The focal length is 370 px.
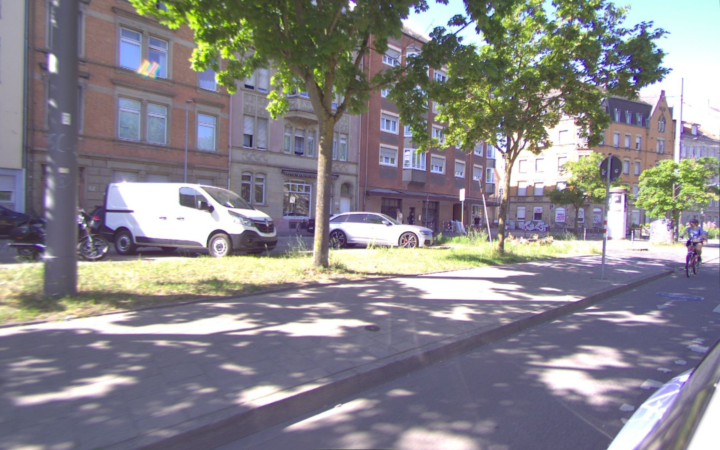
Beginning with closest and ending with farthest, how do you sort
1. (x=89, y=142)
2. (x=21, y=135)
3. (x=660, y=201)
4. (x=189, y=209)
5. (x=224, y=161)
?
(x=189, y=209) → (x=21, y=135) → (x=89, y=142) → (x=224, y=161) → (x=660, y=201)

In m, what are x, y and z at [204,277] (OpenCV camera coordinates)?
(-2.69, 0.98, 6.65)

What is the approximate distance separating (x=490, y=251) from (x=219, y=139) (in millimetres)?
17557

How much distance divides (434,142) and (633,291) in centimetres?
667

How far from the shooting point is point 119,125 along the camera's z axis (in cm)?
1948

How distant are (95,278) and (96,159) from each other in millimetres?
15834

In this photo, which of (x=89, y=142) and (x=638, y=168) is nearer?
(x=89, y=142)

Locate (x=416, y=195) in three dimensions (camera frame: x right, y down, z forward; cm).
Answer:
(511, -199, 3098)

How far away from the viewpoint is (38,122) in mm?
17212

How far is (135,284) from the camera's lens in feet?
19.1

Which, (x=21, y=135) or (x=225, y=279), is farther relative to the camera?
(x=21, y=135)

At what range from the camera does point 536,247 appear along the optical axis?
1539 centimetres

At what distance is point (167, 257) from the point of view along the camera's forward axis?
946 centimetres

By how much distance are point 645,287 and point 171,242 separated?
11.8 meters

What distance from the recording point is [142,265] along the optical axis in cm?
743

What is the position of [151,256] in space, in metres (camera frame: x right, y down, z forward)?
(-5.34, 0.90, 9.75)

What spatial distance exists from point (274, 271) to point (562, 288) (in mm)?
5779

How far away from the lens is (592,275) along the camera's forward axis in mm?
9204

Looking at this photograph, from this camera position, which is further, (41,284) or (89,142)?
(89,142)

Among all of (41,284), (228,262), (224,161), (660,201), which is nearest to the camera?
(41,284)

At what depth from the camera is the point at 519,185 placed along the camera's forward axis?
55.3m

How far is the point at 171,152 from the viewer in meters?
21.0

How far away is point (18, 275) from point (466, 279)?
7958 millimetres
